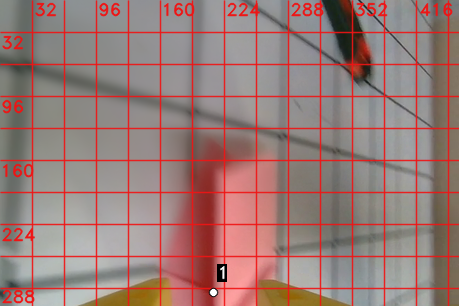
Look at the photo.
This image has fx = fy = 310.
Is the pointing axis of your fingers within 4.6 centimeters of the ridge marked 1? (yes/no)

No.

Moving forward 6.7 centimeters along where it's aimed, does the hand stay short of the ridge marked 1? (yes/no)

Yes.

